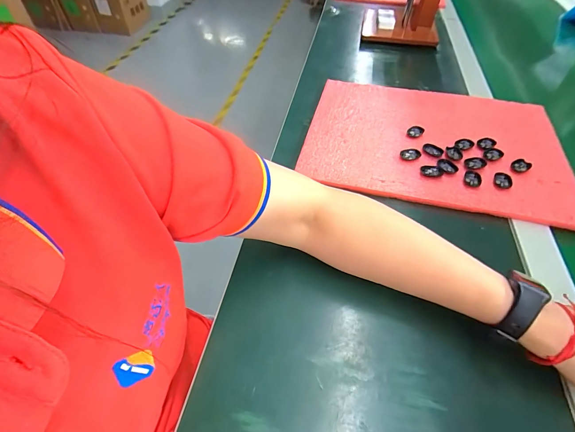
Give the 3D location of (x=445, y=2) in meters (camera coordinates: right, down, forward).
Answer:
(0.406, -0.545, 0.813)

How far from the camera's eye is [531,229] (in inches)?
14.66

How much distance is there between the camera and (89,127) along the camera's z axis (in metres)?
0.17

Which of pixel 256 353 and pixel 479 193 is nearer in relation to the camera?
pixel 256 353

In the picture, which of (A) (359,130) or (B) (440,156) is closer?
(B) (440,156)

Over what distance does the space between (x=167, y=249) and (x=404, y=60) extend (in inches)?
28.23

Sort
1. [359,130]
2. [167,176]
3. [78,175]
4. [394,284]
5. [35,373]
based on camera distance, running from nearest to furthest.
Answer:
[35,373]
[78,175]
[167,176]
[394,284]
[359,130]

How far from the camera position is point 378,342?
0.926 feet

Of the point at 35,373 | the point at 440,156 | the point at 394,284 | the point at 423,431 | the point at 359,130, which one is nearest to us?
the point at 35,373

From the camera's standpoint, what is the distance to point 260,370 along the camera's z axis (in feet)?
0.88

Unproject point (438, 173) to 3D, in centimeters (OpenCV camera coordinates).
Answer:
(19.5, -5.4, 40.8)

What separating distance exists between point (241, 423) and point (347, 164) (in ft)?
1.03

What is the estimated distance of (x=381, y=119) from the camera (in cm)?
49.1

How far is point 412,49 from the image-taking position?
2.266 ft

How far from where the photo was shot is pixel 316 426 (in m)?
0.24

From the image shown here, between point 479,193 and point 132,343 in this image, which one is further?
point 479,193

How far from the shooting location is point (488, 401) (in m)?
0.26

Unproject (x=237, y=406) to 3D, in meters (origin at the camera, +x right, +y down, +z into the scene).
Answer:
(-0.040, 0.151, 0.251)

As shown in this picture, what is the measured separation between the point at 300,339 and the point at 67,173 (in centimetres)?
21.8

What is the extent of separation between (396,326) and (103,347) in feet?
0.76

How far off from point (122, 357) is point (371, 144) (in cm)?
38.8

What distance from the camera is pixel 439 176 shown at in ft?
1.33

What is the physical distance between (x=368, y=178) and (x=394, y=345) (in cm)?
20.5
